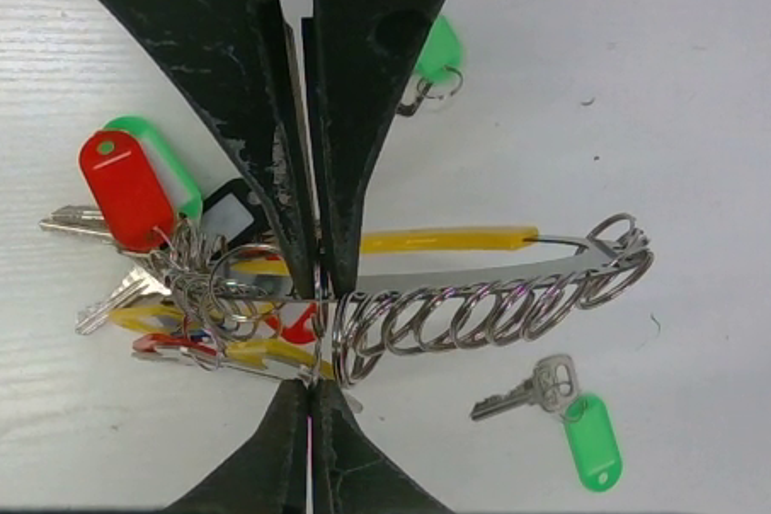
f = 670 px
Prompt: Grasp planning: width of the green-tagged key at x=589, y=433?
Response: 22 mm.

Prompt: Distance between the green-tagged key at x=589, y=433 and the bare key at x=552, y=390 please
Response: 28 mm.

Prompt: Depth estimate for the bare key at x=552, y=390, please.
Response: 293 mm.

